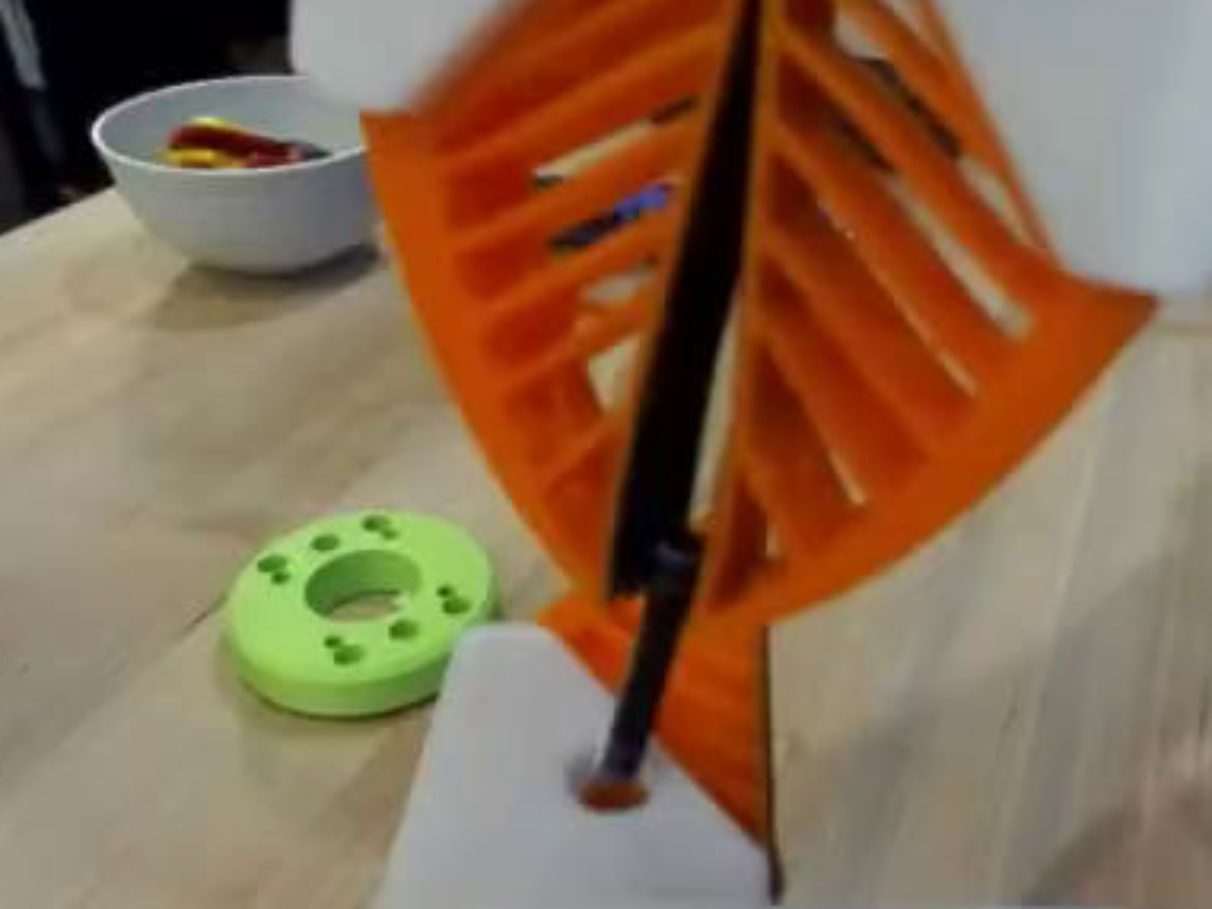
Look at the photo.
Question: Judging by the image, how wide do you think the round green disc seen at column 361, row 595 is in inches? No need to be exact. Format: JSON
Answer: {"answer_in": 3}

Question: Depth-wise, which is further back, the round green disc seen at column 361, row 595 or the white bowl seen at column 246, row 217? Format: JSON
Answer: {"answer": "white bowl"}

